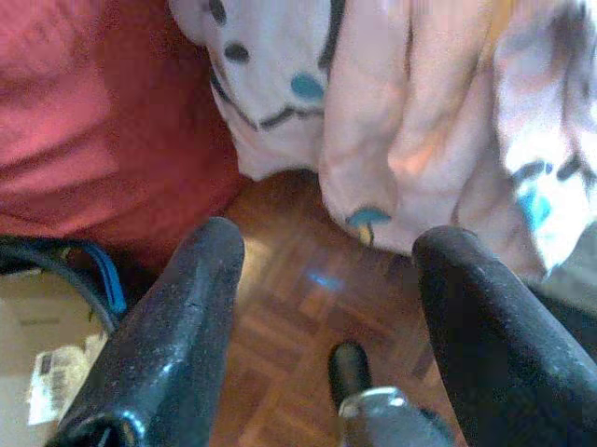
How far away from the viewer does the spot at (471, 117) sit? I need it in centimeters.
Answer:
20 cm
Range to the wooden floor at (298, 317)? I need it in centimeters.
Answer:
63 cm
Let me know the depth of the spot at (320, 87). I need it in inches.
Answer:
10 in
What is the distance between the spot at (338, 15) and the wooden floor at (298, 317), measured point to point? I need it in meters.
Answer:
0.50 m
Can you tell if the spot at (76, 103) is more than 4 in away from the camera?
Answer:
yes
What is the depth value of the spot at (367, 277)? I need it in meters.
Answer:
0.64 m
